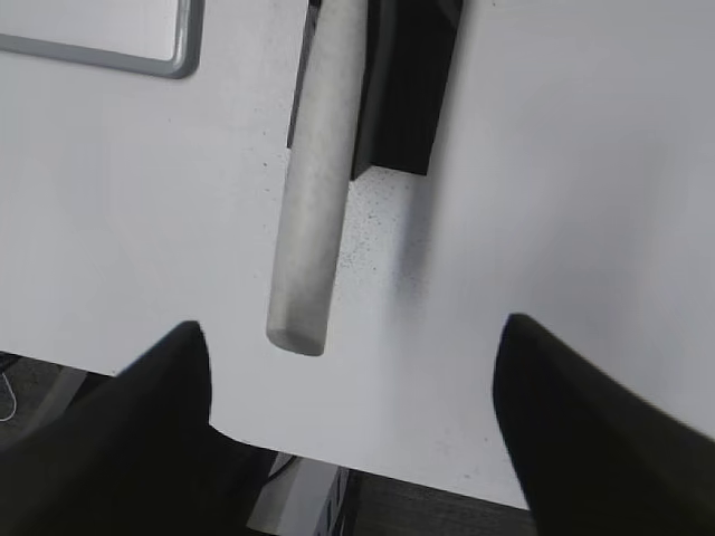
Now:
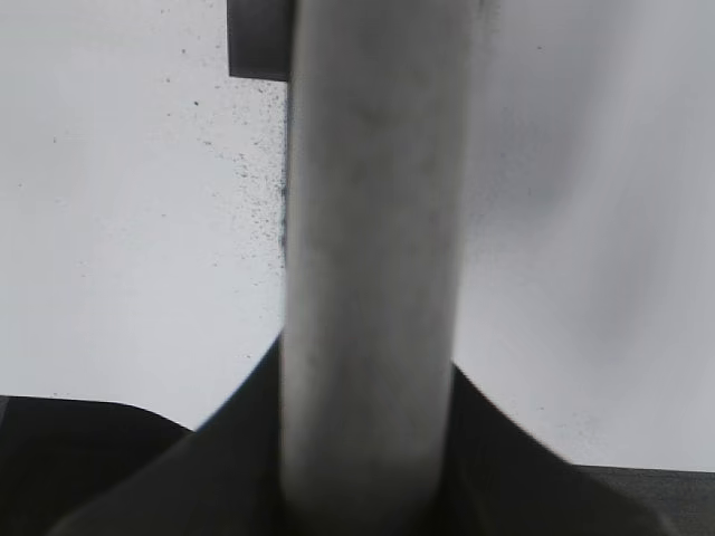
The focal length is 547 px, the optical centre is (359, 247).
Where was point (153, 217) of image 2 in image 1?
[223, 237]
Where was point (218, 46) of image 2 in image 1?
[284, 132]
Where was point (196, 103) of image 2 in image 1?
[265, 164]
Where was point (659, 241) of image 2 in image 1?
[570, 293]
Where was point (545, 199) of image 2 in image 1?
[485, 251]
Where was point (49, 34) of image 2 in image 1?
[190, 117]
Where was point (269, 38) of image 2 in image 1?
hidden
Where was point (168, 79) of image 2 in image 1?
[251, 149]
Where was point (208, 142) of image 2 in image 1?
[267, 190]
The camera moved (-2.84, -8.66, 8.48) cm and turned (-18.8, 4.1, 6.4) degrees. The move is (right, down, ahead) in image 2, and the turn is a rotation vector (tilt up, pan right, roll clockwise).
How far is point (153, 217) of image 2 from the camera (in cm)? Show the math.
Same point in image 1: (223, 237)
Lens distortion: small
Corrected for the turn = (223, 237) rotated by (18.8, -4.1, -6.4) degrees = (160, 67)
Disparity in y = 67 - 217 = -150 px
Pixels from centre = 67 - 247 = -180 px
Depth = (focal length × move down - pixels from centre × move ahead) / disparity = (547 × (-8.66) - (-180) × 8.48) / (-150) = (-4737.02 - (-1526.4)) / (-150) = -3210.62 / (-150) = 21.4 cm
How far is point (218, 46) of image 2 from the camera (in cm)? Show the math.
Same point in image 1: (284, 132)
Lens distortion: small
Corrected for the turn = (284, 132) rotated by (18.8, -4.1, -6.4) degrees = (205, -67)
Disparity in y = -67 - 46 = -113 px
Pixels from centre = -67 - 247 = -314 px
Depth = (focal length × move down - pixels from centre × move ahead) / disparity = (547 × (-8.66) - (-314) × 8.48) / (-113) = (-4737.02 - (-2662.72)) / (-113) = -2074.3 / (-113) = 18.4 cm
